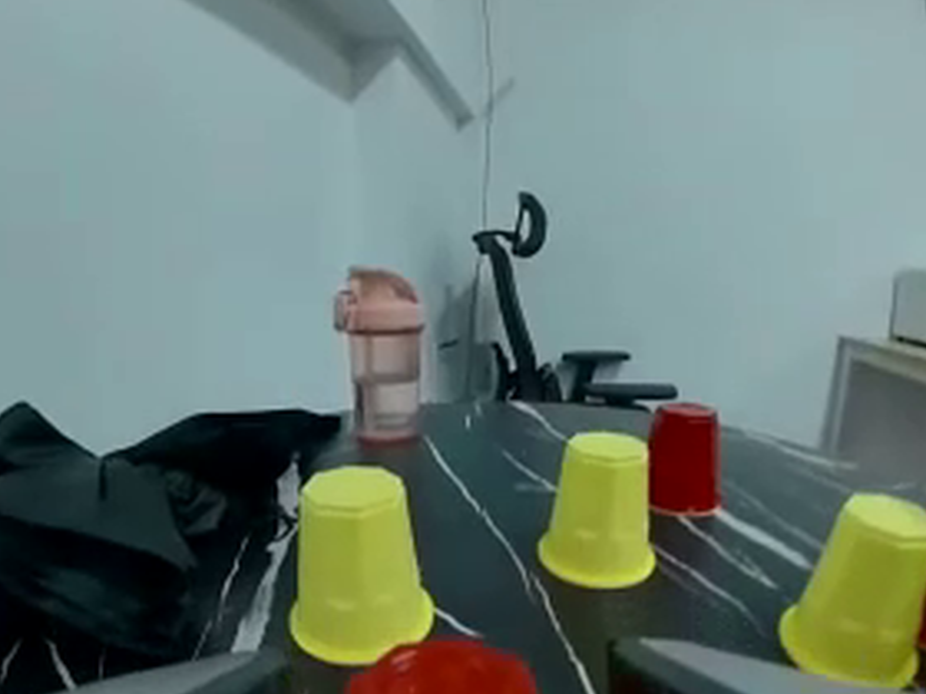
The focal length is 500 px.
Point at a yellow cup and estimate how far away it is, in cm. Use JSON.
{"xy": [358, 603], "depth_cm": 21.3}
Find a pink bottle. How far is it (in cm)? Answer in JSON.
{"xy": [381, 315], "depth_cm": 49.1}
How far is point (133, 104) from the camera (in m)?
0.513
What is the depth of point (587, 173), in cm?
162.6
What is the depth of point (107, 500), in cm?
22.9
